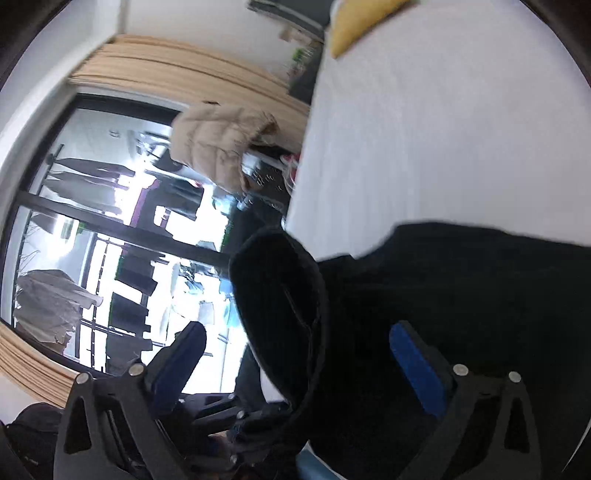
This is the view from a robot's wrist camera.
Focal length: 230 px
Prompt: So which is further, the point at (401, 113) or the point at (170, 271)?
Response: the point at (170, 271)

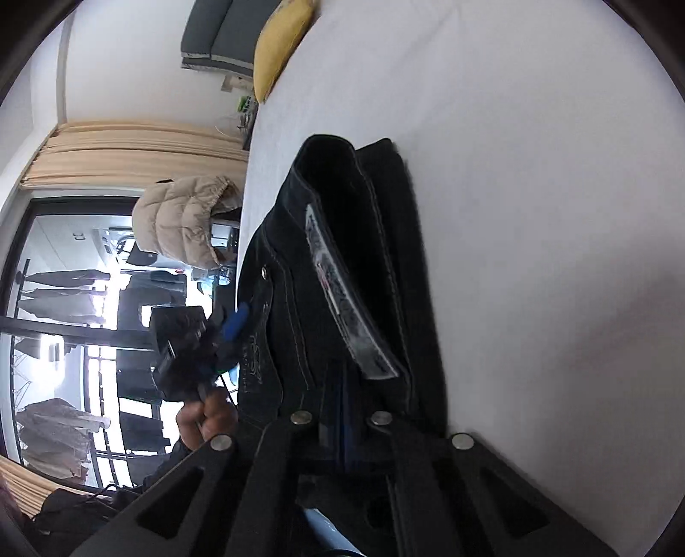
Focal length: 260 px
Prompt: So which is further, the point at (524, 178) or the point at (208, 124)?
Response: the point at (208, 124)

